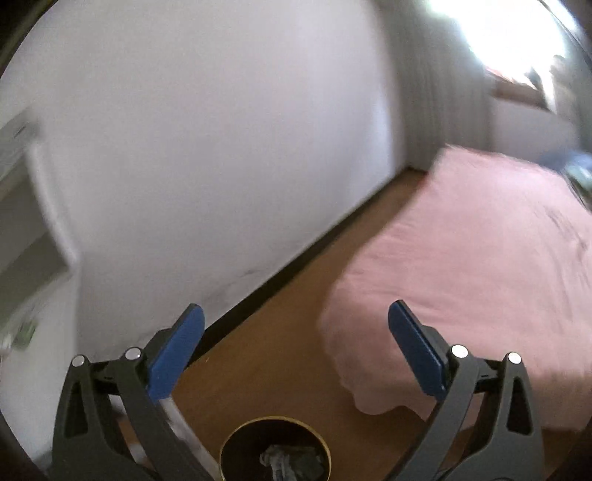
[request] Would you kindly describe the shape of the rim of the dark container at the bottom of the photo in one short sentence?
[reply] The rim is round.
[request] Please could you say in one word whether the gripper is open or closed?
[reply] Open
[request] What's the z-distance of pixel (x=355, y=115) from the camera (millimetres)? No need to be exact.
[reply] Roughly 1292mm.
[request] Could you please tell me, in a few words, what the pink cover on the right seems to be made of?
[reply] Soft fabric
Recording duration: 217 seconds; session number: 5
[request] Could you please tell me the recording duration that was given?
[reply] 217 seconds
